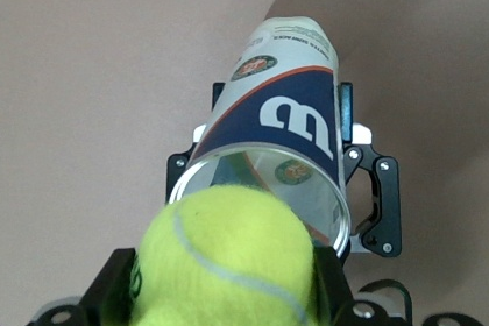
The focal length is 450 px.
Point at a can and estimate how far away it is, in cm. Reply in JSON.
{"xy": [270, 137], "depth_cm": 17.0}
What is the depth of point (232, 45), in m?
0.37
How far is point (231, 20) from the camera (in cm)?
36.4
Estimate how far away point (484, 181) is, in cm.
38.8
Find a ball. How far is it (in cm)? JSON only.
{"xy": [224, 303], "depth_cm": 12.2}
